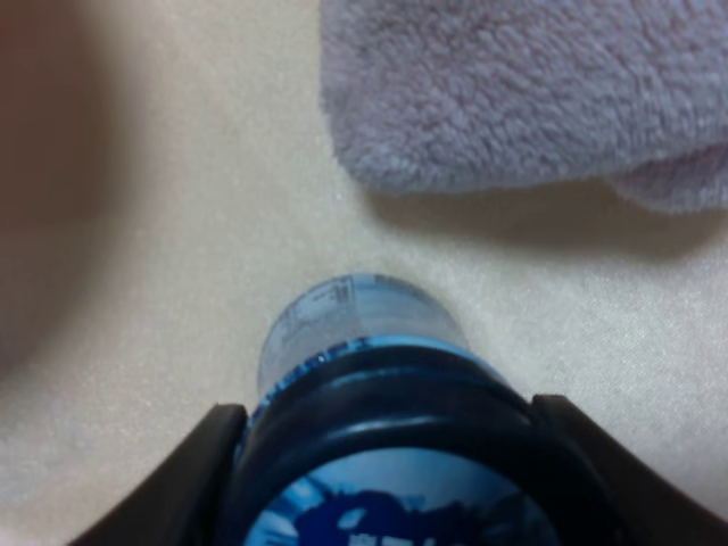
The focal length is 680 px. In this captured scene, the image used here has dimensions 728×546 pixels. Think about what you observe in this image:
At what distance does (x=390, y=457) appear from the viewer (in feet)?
0.25

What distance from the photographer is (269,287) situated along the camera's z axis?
15.6 cm

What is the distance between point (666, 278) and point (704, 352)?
0.02 metres

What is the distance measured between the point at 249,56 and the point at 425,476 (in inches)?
4.17

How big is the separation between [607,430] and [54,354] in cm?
13.0

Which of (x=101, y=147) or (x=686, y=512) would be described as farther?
(x=101, y=147)

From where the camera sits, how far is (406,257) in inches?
6.18

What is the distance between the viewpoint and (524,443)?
7.8 cm

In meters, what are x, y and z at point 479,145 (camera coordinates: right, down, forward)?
(0.019, -0.021, 0.108)

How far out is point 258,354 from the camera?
0.16 metres

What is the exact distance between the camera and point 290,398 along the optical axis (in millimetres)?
91

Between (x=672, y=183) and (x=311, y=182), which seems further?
(x=311, y=182)

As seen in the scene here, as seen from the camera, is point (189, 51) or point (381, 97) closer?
point (381, 97)

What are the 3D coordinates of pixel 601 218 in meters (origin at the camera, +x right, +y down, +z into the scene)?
(0.055, -0.013, 0.158)

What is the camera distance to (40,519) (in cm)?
16.1

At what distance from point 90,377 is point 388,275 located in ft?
0.23

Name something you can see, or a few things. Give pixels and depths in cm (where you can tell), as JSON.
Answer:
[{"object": "towel", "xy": [535, 90], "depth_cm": 9.9}, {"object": "bottle", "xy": [352, 324]}]

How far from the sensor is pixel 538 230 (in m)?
0.16
